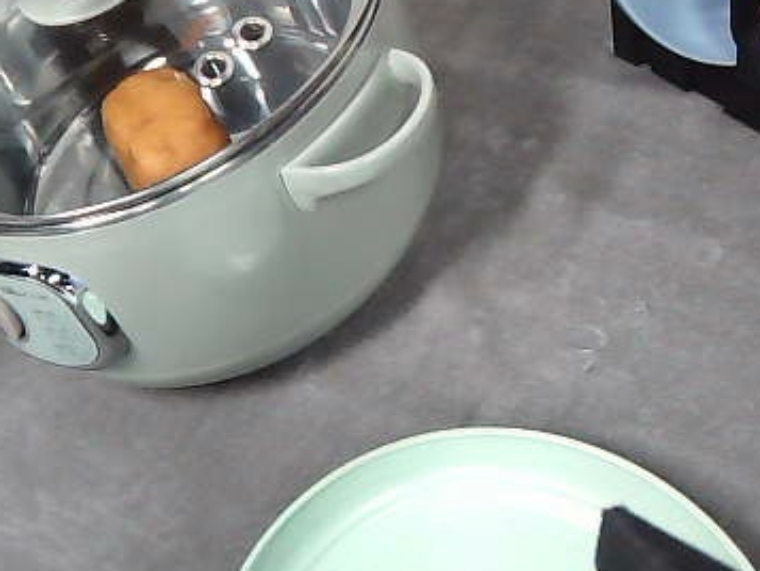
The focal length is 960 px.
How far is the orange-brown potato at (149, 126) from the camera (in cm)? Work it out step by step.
Actual size ~ 4.9 cm
Edges: (110, 146), (202, 100)
Size in the image = sqrt((202 - 110)**2 + (146 - 100)**2) = 103 px
Distance = focal length * actual size / size in the image = 960 * 4.9 / 103 = 45.7 cm
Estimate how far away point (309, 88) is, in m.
0.365
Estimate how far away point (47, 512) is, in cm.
46.0
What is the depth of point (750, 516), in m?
0.353
